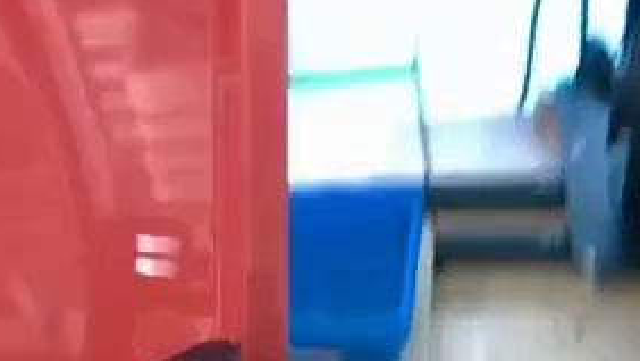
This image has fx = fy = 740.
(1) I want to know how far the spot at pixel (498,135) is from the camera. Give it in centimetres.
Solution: Roughly 68.6 cm.
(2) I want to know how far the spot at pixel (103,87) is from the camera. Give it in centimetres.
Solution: Roughly 15.9 cm.
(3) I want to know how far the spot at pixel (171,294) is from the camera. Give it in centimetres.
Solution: Roughly 16.0 cm.
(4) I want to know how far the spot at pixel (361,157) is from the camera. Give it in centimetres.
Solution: Roughly 68.6 cm.
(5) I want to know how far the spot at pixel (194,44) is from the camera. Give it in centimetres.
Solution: Roughly 16.0 cm.
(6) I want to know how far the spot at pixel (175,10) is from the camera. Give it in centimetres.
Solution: Roughly 16.0 cm.
